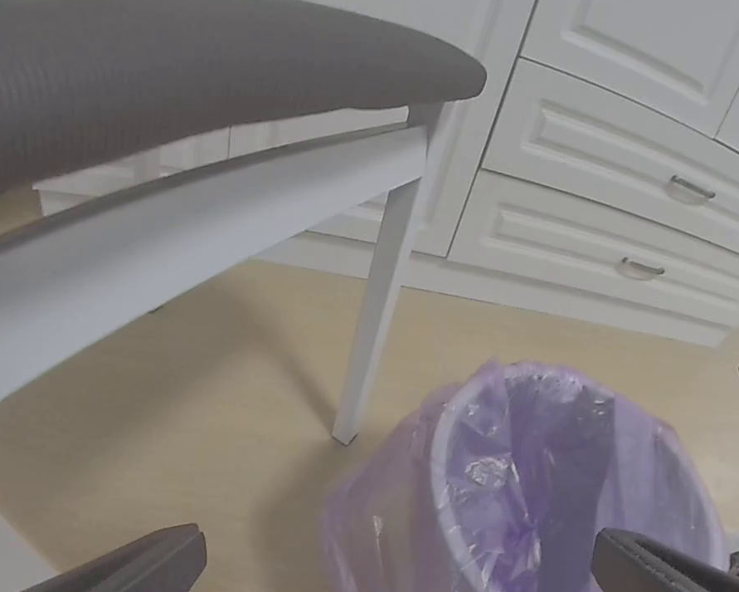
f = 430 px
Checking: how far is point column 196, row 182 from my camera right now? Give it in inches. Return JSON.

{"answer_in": 5.7}

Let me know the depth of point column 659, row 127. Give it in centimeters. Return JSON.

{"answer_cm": 60.2}

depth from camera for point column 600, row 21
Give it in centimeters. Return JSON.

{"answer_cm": 52.3}

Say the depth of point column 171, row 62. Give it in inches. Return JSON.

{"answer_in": 3.6}

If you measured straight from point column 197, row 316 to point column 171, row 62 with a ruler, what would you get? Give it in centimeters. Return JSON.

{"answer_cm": 60.8}

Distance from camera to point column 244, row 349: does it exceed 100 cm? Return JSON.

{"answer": false}

